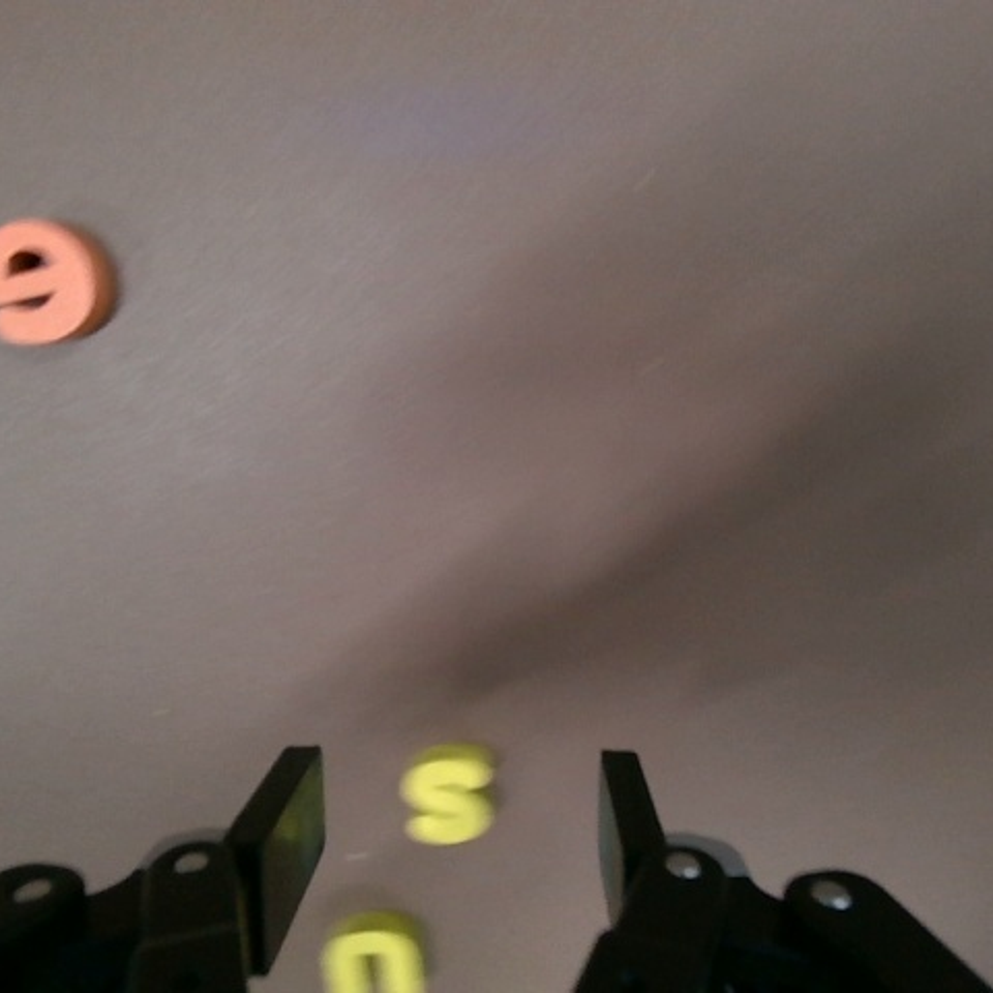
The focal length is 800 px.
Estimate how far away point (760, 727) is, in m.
0.208
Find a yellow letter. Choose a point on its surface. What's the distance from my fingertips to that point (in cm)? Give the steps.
Where the fingertips would meet: pixel (465, 791), depth ≈ 16.4 cm
Yellow letter: pixel (445, 785), depth ≈ 20.4 cm
Forward = object depth − fingertip depth = 20.4 − 16.4 = 4.0 cm
Right of the fingertips ≈ -0.8 cm
Down from the fingertips ≈ 1.3 cm
Distance = √(forward² + right² + down²) = √(4.0² + (-0.8)² + 1.3²) = 4.3 cm
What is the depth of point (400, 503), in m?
0.195
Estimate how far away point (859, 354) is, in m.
0.187
